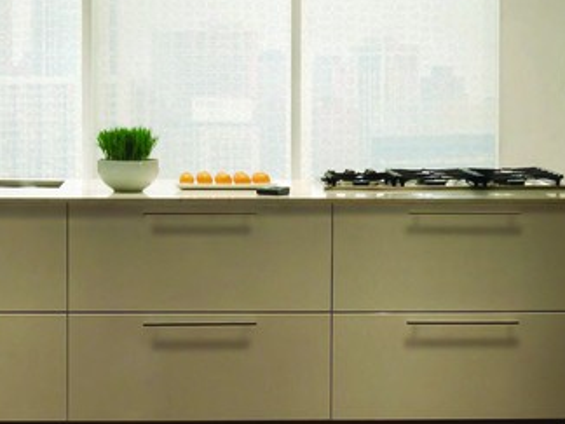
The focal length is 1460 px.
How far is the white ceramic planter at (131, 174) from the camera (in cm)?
482.8
